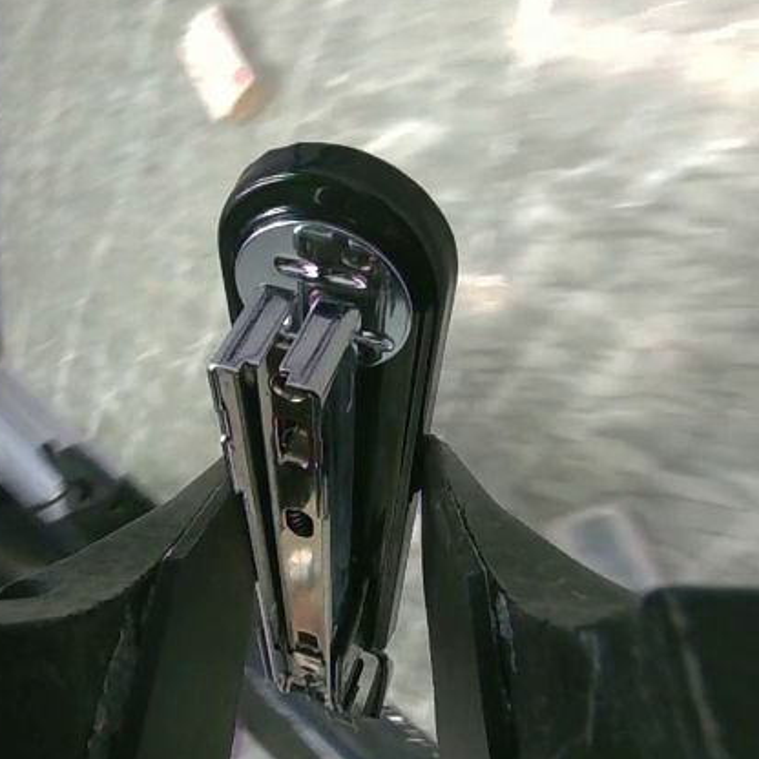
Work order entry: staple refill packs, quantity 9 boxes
farther from camera: the similar pale block located at <221, 62> or the stapler located at <396, 239>?
the similar pale block
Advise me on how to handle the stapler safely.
Keep fingers clear of the stapling end.
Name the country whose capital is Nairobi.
Kenya
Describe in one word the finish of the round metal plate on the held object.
Shiny
I'd like the real length of the similar pale block located at <221, 62>, please. Use centimeters. Round it.
6 centimeters
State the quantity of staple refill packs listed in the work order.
The work order lists 9 boxes of staple refill packs.
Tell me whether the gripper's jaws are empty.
No, they're holding something.
